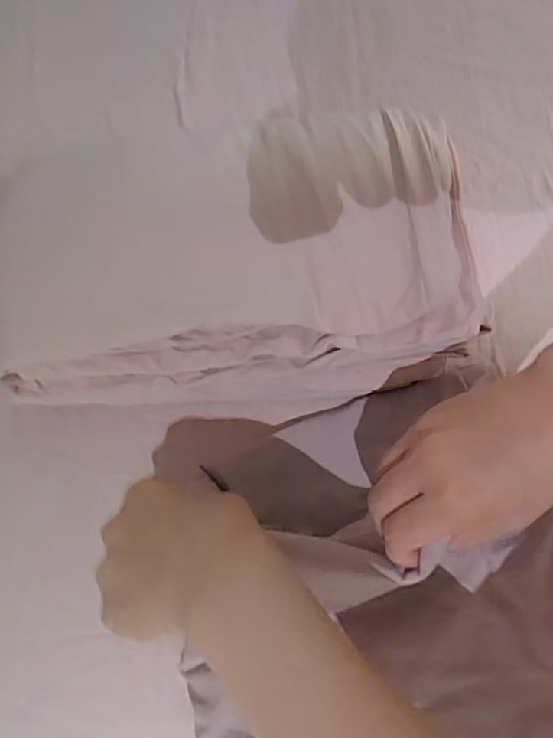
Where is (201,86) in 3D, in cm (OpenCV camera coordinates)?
(-7.8, -29.8, 60.2)

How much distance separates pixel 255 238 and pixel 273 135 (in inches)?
3.55

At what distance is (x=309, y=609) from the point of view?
0.834ft

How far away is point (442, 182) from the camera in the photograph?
1.377 ft

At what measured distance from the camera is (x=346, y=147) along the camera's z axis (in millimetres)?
441

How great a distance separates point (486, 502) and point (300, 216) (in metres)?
0.245

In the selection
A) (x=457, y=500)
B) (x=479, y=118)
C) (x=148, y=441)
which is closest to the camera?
(x=457, y=500)

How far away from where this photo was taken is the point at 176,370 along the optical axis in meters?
0.398

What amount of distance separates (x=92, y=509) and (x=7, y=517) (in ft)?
0.209

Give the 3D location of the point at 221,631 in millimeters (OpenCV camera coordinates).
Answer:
(-23, 114, 253)

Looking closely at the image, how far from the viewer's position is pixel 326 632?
0.245 meters

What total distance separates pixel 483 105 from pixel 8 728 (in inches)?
25.80

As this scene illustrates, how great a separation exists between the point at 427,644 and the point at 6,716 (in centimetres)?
29.4

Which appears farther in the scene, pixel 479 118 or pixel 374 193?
pixel 479 118

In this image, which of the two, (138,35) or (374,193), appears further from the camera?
(138,35)

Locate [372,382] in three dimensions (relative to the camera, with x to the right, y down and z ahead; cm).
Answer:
(7.5, 1.0, 43.8)

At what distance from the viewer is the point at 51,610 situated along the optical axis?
16.93 inches

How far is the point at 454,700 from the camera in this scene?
0.343 meters

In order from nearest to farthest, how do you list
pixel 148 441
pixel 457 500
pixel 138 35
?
pixel 457 500 < pixel 148 441 < pixel 138 35

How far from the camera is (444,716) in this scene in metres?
0.342

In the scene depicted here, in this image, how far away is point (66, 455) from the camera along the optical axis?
46.3 centimetres

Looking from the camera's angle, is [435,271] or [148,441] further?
[148,441]

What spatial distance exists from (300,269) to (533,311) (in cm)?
21.0
